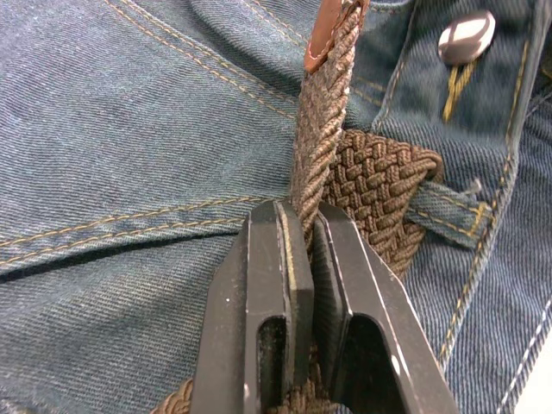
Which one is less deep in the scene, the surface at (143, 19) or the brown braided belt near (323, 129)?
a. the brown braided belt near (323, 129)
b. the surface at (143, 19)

a.

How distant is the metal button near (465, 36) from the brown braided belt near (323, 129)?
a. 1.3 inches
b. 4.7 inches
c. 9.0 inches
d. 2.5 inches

d.

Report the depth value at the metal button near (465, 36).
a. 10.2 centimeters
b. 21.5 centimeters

a.

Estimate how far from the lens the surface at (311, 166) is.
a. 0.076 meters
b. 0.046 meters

a.

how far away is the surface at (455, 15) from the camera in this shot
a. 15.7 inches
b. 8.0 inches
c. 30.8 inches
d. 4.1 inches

d.

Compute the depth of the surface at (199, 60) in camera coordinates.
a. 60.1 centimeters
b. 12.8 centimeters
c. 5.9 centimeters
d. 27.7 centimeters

b.

